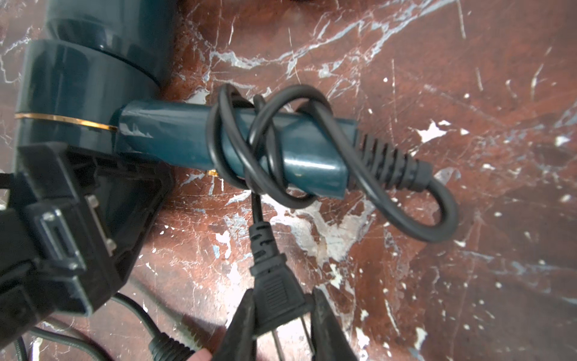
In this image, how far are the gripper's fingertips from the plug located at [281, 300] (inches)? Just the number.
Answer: 0.6
